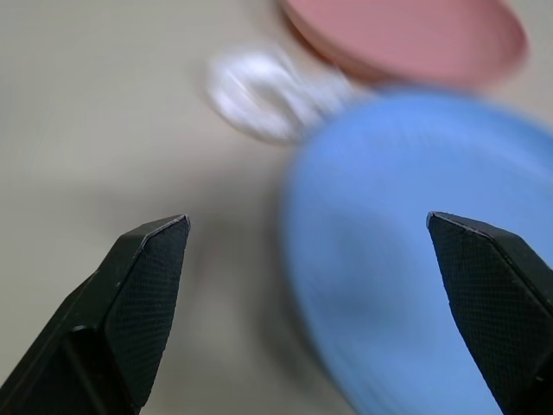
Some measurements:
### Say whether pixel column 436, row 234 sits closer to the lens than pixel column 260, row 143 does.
Yes.

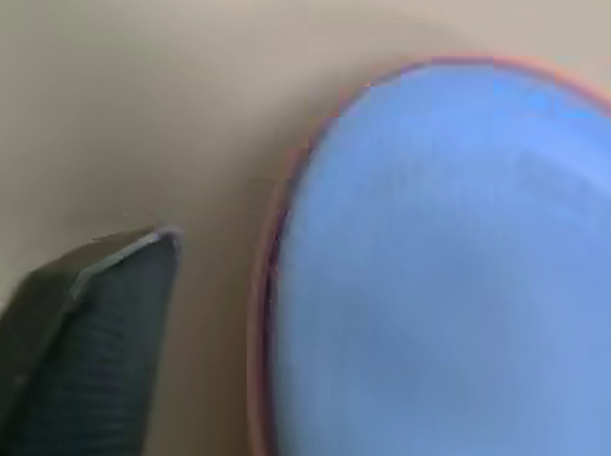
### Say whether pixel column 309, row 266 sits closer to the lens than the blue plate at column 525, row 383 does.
Yes.

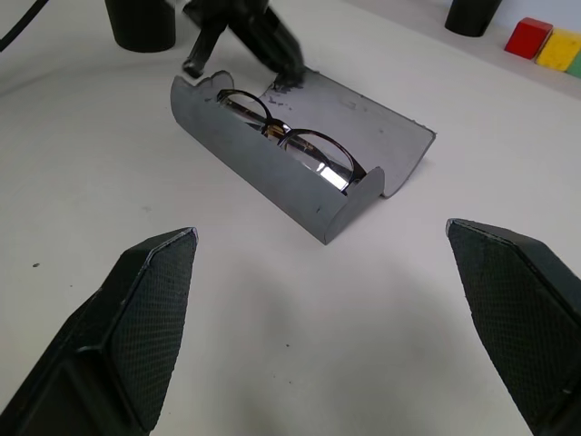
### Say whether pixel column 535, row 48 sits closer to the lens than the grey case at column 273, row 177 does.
No.

